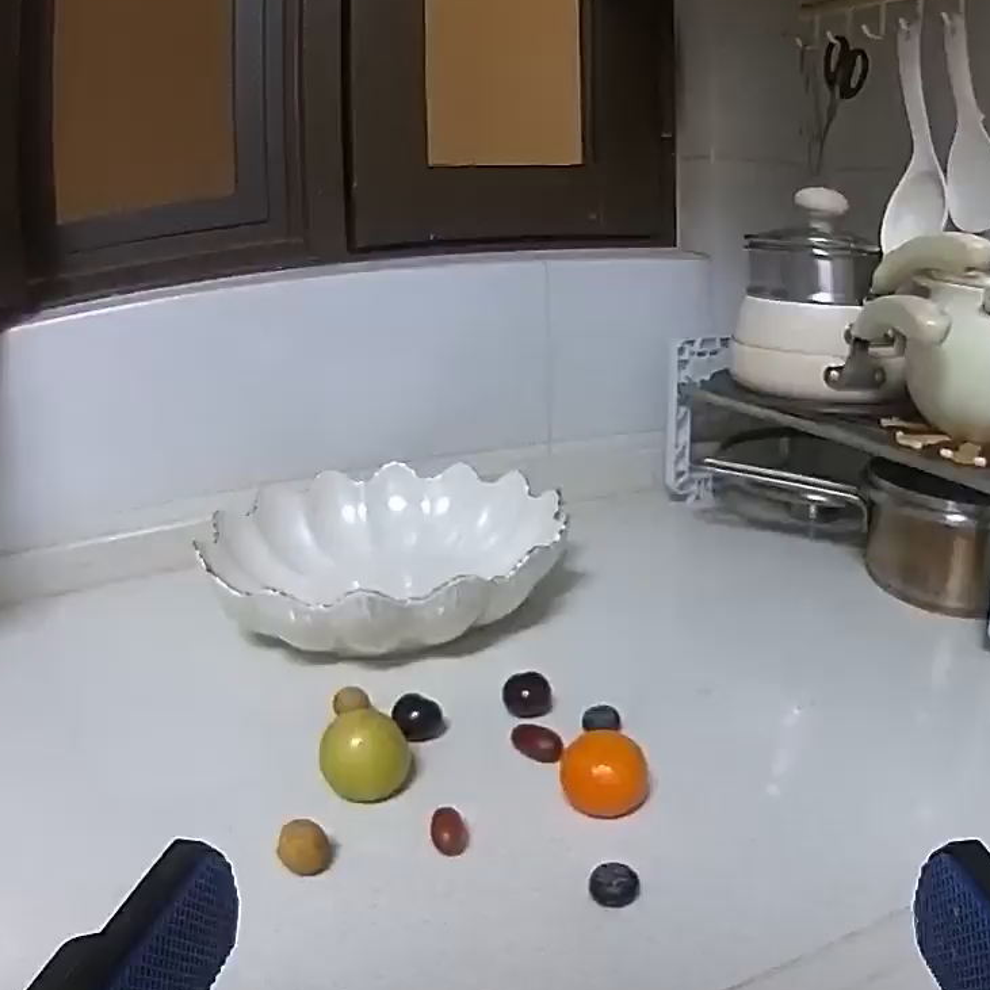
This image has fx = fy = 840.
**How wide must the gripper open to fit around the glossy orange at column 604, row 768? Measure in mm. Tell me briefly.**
Best guess: 44 mm.

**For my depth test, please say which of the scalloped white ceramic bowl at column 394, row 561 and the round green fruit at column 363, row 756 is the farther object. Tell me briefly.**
Looks like the scalloped white ceramic bowl.

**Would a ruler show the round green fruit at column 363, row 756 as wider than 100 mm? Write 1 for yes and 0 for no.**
0

